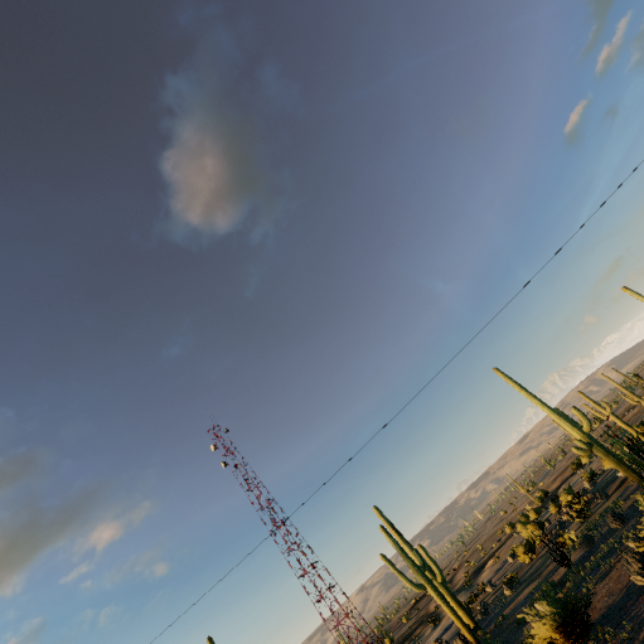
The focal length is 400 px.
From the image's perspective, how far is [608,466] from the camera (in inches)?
1667

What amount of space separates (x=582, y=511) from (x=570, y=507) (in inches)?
486

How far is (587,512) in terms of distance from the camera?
1214 inches

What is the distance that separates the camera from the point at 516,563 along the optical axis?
39159 millimetres

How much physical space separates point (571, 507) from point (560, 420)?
22241 mm

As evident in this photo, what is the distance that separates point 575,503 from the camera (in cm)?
3740

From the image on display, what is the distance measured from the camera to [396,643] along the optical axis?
238 ft

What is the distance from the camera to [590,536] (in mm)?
22417

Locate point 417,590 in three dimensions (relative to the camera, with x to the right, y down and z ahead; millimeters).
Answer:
(5825, 16933, 24220)

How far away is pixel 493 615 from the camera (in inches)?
1047

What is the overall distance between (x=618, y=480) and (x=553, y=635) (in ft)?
91.3

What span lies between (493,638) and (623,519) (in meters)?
9.53

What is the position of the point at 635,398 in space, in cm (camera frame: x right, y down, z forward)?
(3666, 965, 4849)

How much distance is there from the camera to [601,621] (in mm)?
13370

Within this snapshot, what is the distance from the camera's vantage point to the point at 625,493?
2760 centimetres

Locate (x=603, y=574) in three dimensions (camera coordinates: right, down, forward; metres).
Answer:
(12.15, 11.18, 17.37)
